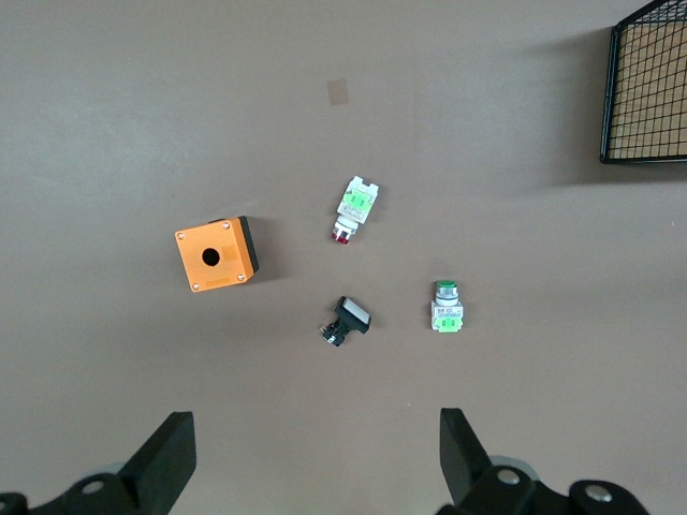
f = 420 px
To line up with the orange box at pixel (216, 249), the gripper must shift left.
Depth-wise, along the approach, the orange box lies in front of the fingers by thirty-three centimetres.
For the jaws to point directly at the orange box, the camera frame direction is up.
